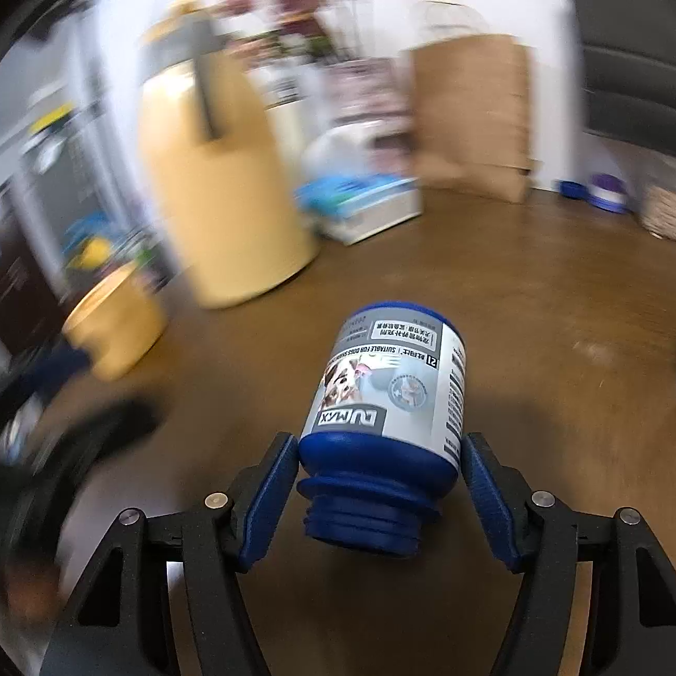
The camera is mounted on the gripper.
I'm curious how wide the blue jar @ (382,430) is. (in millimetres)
54mm

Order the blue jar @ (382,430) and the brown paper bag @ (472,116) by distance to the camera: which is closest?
The blue jar

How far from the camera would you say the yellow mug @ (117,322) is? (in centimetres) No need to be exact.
23cm

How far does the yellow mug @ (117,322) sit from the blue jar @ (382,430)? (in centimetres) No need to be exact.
29cm

